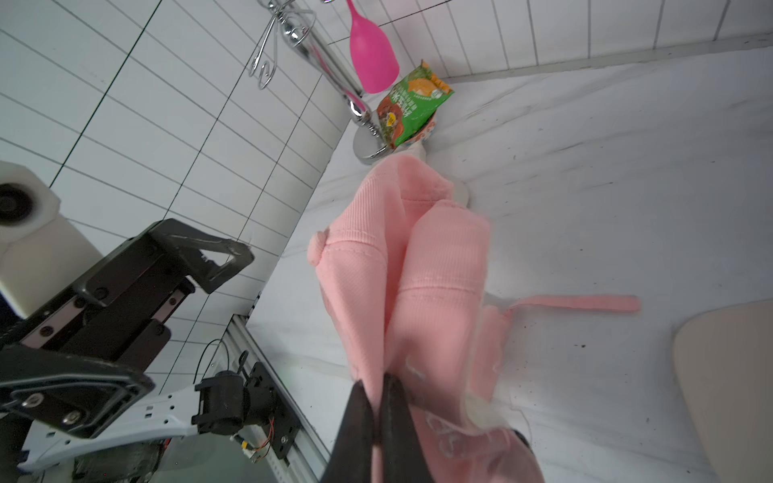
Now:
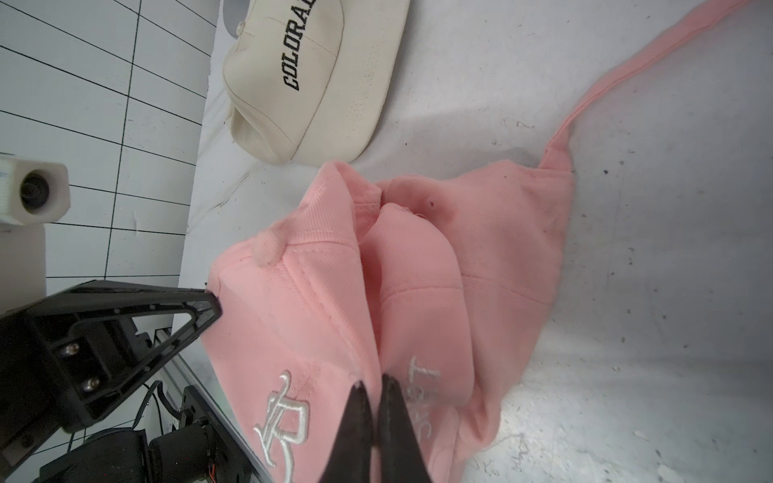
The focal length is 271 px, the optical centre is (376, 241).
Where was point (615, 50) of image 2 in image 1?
[539, 286]
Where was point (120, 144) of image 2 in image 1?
[263, 187]
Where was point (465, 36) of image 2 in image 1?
hidden
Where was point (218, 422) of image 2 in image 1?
[278, 390]
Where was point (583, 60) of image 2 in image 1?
[528, 283]
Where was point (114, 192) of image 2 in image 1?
[248, 215]
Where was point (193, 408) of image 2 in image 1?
[261, 377]
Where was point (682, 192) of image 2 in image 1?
[545, 353]
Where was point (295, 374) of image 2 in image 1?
hidden
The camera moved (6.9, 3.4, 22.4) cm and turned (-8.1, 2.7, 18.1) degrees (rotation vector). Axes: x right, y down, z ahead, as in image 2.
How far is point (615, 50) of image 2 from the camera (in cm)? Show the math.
In image 1: (539, 286)
Lens distortion: small, but non-square pixels can throw off triangulation
Depth: about 14.5 cm
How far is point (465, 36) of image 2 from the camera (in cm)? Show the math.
In image 1: hidden, so can't triangulate
Depth: about 20.0 cm
